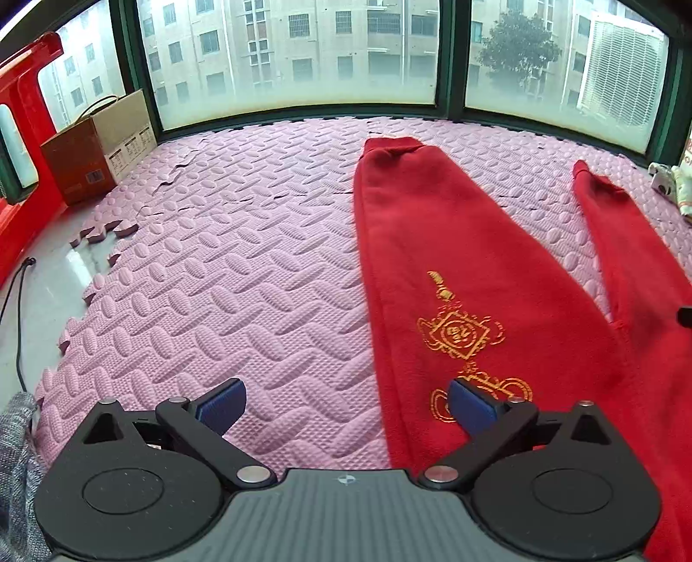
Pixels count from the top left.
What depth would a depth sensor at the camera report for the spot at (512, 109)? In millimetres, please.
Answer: 502
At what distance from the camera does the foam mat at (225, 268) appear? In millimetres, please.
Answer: 238
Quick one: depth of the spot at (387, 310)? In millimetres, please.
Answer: 178
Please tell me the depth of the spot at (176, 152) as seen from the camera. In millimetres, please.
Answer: 447
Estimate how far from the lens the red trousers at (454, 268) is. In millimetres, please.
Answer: 217
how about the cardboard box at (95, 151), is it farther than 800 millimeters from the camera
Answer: no
